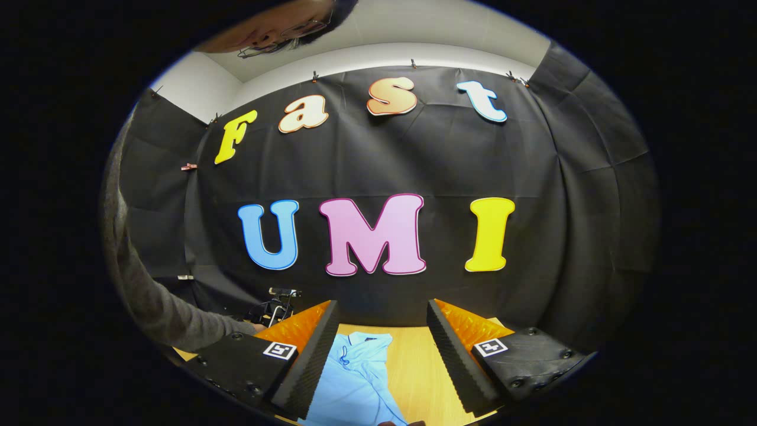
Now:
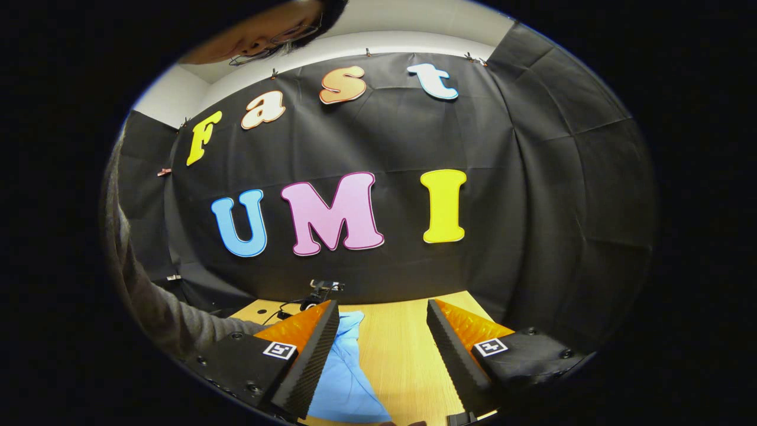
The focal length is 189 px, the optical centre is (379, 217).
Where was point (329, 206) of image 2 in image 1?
[371, 227]
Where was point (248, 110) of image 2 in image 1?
[287, 112]
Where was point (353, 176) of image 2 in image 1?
[400, 197]
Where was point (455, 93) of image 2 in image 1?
[504, 116]
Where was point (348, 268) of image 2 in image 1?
[384, 292]
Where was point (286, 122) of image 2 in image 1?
[329, 130]
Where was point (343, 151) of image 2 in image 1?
[391, 169]
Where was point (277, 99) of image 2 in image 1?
[319, 104]
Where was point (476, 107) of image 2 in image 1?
[524, 132]
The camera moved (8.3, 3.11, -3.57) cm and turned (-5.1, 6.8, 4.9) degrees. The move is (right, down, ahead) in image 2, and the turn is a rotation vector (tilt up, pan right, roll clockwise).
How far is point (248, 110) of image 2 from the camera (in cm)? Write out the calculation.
Same point in image 1: (287, 112)
Lens distortion: too large to triangulate
Depth by eye ≈ 59.7 cm
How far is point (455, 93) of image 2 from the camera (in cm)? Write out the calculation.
Same point in image 1: (504, 116)
Lens distortion: too large to triangulate
Depth by eye ≈ 58.9 cm
